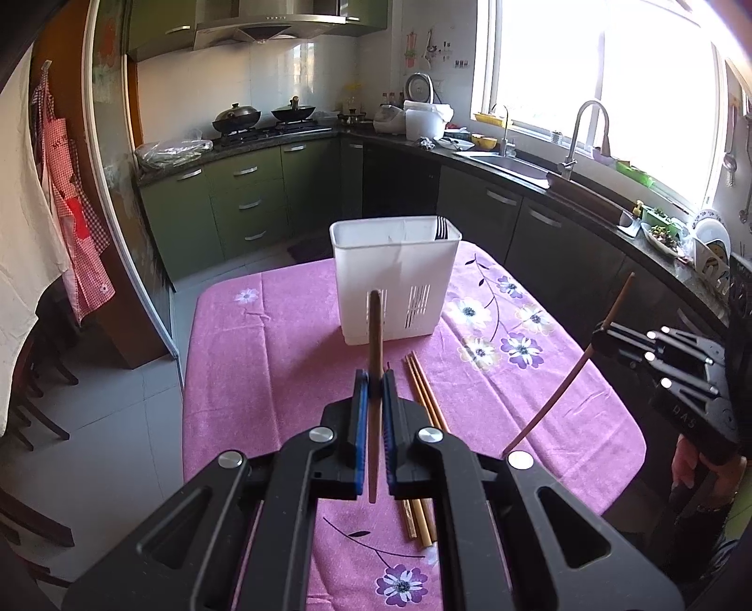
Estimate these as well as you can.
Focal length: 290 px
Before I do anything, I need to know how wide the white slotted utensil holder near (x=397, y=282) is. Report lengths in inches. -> 5.5in
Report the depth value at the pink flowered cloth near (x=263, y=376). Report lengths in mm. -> 353mm
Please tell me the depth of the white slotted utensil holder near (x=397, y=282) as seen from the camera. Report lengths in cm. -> 33.4cm
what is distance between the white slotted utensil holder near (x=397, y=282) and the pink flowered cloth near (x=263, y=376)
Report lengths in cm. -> 21.0cm
